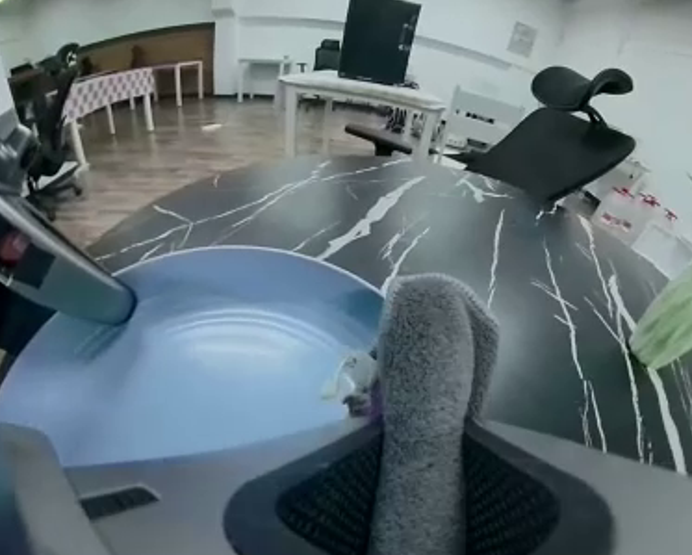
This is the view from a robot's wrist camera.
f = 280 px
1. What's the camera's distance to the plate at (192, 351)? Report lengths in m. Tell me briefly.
Maybe 0.172 metres.
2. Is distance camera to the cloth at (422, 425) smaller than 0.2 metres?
yes
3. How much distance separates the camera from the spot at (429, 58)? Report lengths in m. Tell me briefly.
It's about 3.736 metres away.
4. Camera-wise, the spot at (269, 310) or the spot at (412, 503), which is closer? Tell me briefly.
The spot at (412, 503) is nearer.
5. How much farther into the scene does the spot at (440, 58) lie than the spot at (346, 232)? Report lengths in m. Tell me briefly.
Roughly 3.409 metres.
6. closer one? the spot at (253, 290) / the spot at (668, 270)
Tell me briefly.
The spot at (253, 290).
